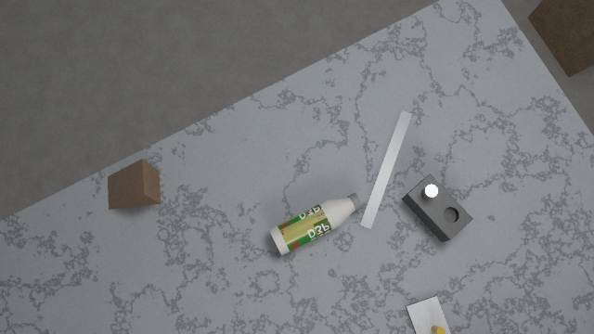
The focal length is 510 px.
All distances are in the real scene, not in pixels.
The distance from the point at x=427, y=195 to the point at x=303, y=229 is 20.6 cm.
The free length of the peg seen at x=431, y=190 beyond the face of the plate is 2.8 cm.
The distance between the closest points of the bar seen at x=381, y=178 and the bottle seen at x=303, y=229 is 1.4 cm.
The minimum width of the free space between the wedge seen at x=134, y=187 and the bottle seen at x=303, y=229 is 19.7 cm.
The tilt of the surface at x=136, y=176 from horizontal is 47 deg.
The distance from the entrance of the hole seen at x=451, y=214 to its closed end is 1.6 cm.
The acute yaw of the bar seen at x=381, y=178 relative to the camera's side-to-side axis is 69 deg.
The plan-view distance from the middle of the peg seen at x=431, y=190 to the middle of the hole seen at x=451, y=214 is 5.1 cm.
